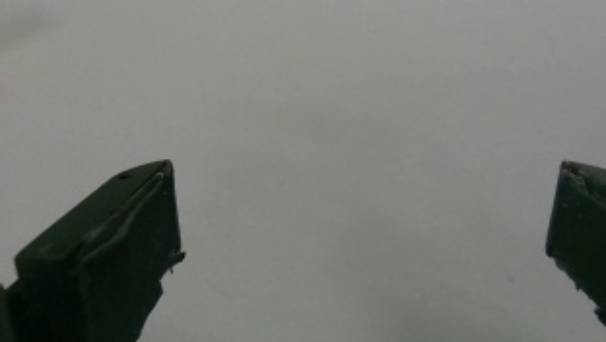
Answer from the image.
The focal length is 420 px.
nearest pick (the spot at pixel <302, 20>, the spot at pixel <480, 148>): The spot at pixel <480, 148>.
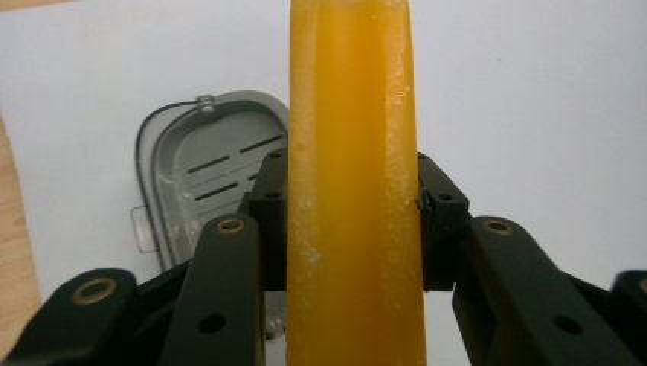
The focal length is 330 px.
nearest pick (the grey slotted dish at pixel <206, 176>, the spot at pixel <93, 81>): The grey slotted dish at pixel <206, 176>.
